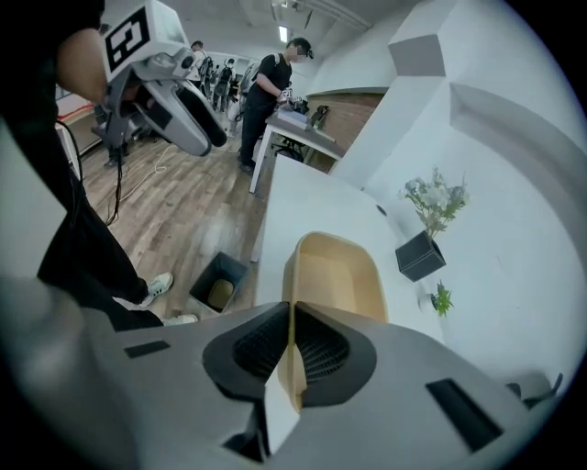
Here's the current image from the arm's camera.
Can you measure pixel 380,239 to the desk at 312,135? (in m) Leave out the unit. 1.34
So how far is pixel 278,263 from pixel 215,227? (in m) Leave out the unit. 1.04
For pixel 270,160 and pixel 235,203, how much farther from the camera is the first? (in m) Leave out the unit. 0.85
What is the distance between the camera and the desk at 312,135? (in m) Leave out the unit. 1.26
